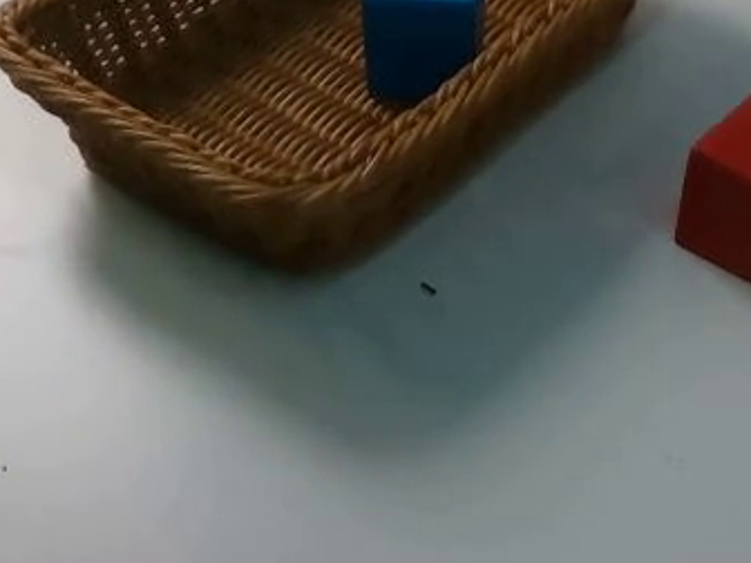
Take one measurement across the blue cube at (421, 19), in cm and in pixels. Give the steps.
True size ≈ 5.1 cm
Edge pixels: (364, 17), (482, 22)
Size in the image = sqrt((482 - 364)^2 + (22 - 17)^2) = 118 px
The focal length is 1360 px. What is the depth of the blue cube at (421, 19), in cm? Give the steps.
Distance from the camera = focal length * true size / size in the image = 1360 * 5.1 / 118 = 58.8 cm
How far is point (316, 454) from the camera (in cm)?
49.7
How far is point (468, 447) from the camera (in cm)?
49.8
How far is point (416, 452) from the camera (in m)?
0.497
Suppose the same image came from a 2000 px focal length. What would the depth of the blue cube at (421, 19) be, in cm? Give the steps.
Distance from the camera = focal length * true size / size in the image = 2000 * 5.1 / 118 = 86.4 cm
